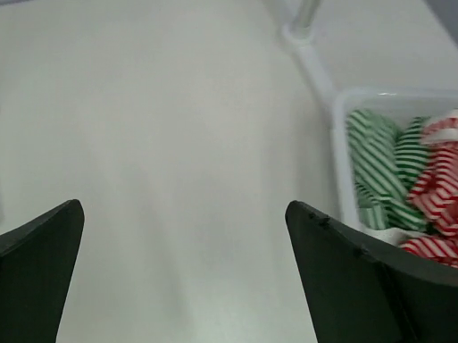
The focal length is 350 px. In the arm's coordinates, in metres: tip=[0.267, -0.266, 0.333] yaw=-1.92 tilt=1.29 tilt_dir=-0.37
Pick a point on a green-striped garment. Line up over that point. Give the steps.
Green-striped garment: pixel (388, 155)
Where the gripper would land: (171, 286)
Error right in the image ≈ 0.257 m
Error up in the image ≈ 0.144 m
Image right, in the arm's axes = (cos(yaw), sin(yaw)) = (cos(-1.92), sin(-1.92)) = (-0.342, -0.940)
Image up, in the arm's axes = (-sin(yaw), cos(yaw)) = (0.940, -0.342)
Move = error right × image right + error up × image up = 0.257 × (-0.342, -0.940) + 0.144 × (0.940, -0.342) = (0.047, -0.291) m
New position = tip + move = (0.267, -0.266) + (0.047, -0.291) = (0.314, -0.557) m
Distance to move = √(0.047² + (-0.291)²) = 0.295 m
Lined up already (within 0.02 m)? 0.295 ≥ 0.02, so no
